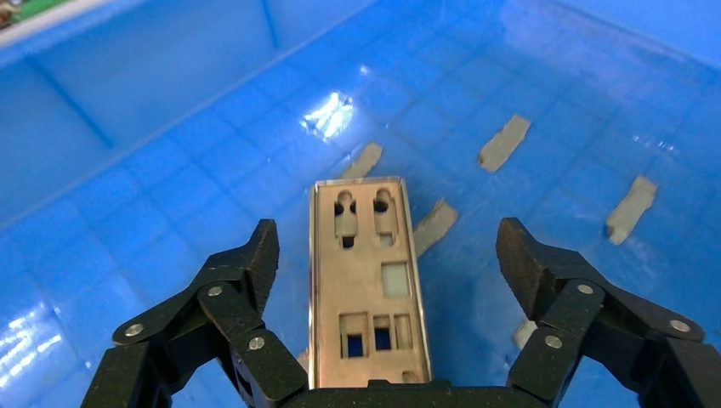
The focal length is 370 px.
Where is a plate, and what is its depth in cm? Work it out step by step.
Position in the image: (366, 289)
Edges: (311, 285), (419, 278)
Apparent size = sqrt((419 - 311)^2 + (285 - 278)^2) = 108 px
True size ≈ 4.8 cm
Distance from the camera = focal length * true size / apparent size = 370 * 4.8 / 108 = 16.4 cm
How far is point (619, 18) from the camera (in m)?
0.261
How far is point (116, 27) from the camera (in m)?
0.189
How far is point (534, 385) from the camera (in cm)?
7.5
